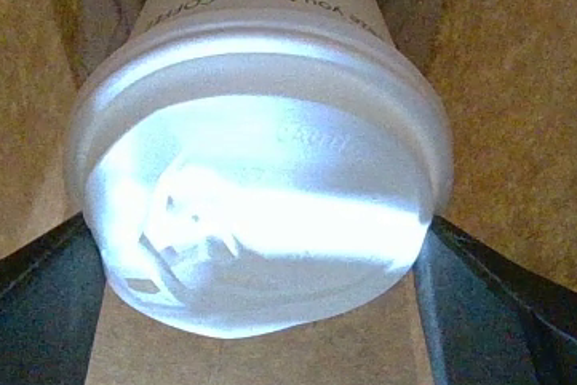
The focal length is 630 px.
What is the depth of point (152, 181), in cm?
11.0
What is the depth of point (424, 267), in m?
0.135
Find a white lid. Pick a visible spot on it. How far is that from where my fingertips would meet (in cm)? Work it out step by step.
Where the fingertips would meet: pixel (259, 224), depth: about 14.9 cm
White lid: pixel (262, 158), depth: about 10.7 cm
Forward = object depth - fingertip depth = 10.7 - 14.9 = -4.2 cm
Right of the fingertips: about 0.1 cm
Down from the fingertips: about -1.6 cm
Total distance = sqrt(forward^2 + right^2 + down^2) = sqrt((-4.2)^2 + 0.1^2 + (-1.6)^2) = 4.5 cm
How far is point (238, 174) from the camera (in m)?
0.109
